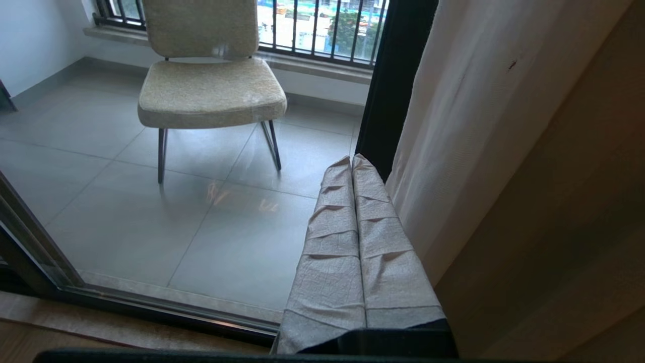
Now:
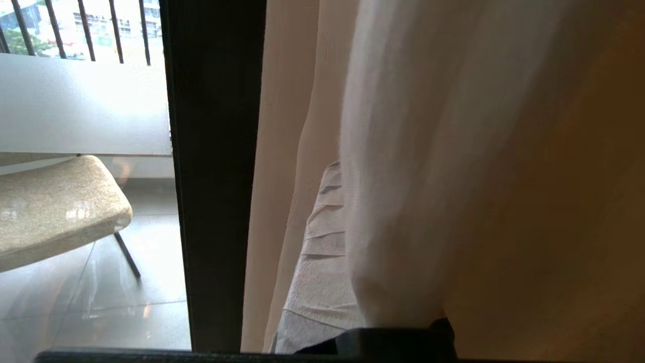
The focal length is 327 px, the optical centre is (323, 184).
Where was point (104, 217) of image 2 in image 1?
[266, 102]
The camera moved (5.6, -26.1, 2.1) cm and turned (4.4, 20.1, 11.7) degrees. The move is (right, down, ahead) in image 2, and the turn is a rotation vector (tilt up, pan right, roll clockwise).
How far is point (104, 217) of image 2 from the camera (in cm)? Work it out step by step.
In image 1: (266, 102)
Lens distortion: small
Corrected for the turn = (266, 102) rotated by (-4.4, -20.1, -11.7) degrees = (121, 146)
Disparity in y = 146 − 217 = -71 px
Pixels from centre = 146 − 184 = -38 px
Depth = (focal length × move down − pixels from centre × move ahead) ÷ disparity = (327 × (-26.1) − (-38) × 2.1) ÷ (-71) = (-8534.7 − (-79.8)) ÷ (-71) = -8454.9 ÷ (-71) = 119.1 cm
